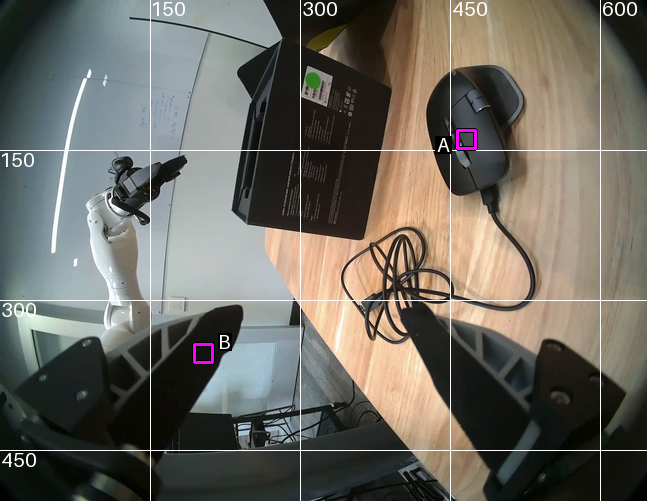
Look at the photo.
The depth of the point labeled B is 7.8 centimetres.
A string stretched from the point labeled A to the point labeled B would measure 20.5 centimetres.
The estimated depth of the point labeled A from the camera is 16.7 centimetres.
